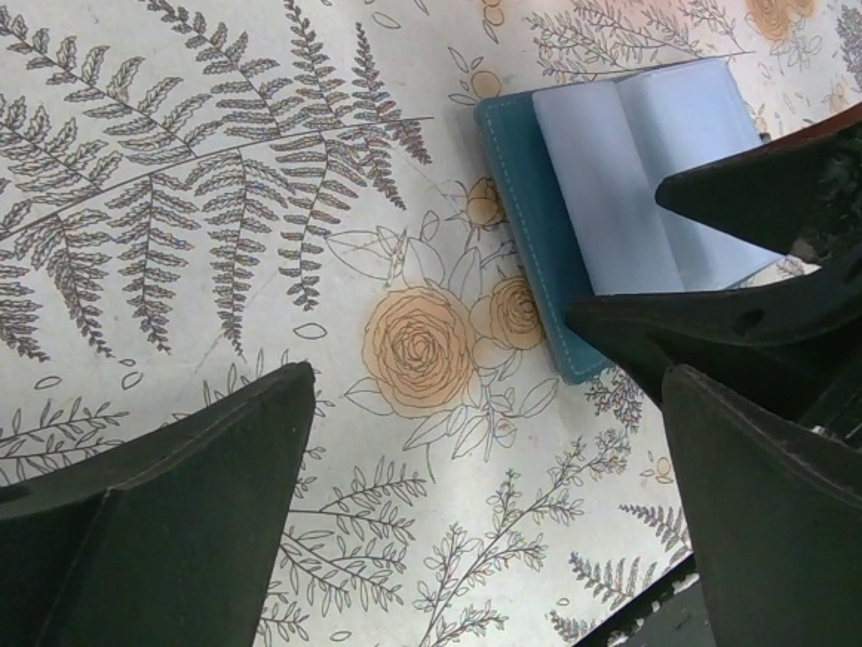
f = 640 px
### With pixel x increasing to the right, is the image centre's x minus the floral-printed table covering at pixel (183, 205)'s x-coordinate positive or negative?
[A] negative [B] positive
B

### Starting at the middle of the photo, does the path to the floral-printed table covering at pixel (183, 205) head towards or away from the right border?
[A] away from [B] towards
A

